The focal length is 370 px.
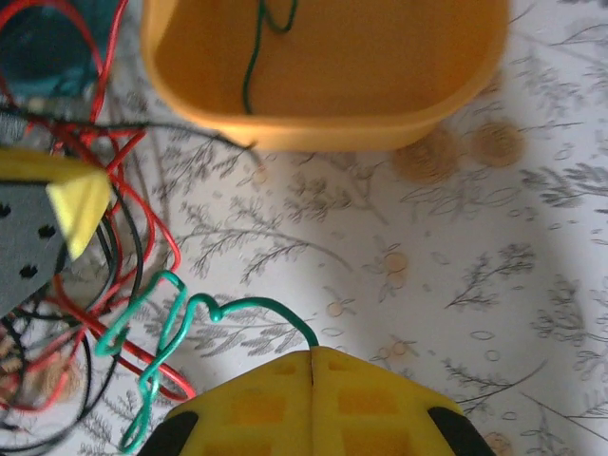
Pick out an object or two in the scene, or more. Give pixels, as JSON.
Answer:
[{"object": "green cable", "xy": [162, 332]}]

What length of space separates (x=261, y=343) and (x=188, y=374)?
47 mm

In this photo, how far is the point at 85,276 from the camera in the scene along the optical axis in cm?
23.0

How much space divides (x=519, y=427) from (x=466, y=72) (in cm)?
17.8

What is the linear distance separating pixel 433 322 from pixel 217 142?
16.5cm

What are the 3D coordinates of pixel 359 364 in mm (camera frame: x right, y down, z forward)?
(12, 30, 81)

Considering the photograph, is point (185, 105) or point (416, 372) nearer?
point (185, 105)

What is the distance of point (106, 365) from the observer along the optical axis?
0.723 feet

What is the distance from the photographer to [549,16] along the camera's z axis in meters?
0.213

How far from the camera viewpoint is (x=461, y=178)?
8.17 inches

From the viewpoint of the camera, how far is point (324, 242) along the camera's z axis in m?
0.213

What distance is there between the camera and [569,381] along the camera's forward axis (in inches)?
7.33

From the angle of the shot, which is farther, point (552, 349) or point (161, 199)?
point (161, 199)

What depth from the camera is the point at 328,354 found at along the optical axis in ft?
0.281

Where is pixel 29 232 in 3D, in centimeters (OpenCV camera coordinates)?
(-10.3, 0.2, 13.7)

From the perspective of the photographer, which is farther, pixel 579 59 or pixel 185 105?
pixel 579 59

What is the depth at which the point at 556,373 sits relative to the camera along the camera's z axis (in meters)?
0.187

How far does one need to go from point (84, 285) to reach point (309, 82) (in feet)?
0.616
